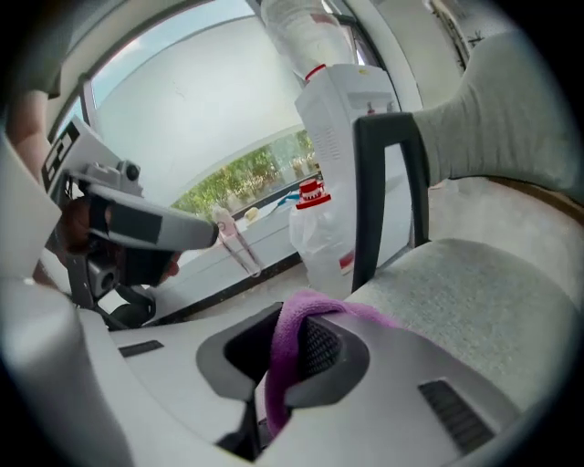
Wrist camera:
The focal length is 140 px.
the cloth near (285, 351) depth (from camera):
8 cm
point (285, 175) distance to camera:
108 cm
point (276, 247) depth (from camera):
85 cm
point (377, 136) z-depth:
11 cm
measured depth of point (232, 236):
75 cm
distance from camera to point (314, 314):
9 cm
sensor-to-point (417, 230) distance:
20 cm
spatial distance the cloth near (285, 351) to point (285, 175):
116 cm
